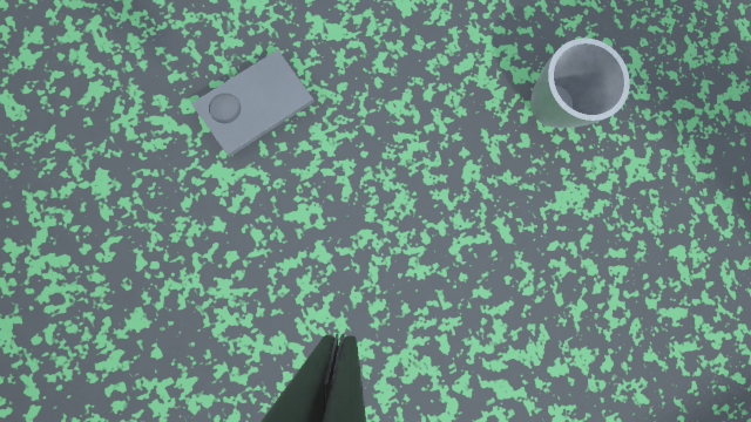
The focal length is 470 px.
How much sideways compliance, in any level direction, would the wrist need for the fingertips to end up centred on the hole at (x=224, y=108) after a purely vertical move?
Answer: Approximately 16.4 centimetres.
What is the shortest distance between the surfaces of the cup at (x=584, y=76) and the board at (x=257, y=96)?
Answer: Approximately 16.8 centimetres.
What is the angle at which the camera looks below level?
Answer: Approximately 81 degrees.
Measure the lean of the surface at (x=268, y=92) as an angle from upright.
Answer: Approximately 90 degrees.
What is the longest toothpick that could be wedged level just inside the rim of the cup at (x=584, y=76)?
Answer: Approximately 5.3 centimetres.
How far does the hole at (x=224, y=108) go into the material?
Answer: Approximately 0.5 centimetres.
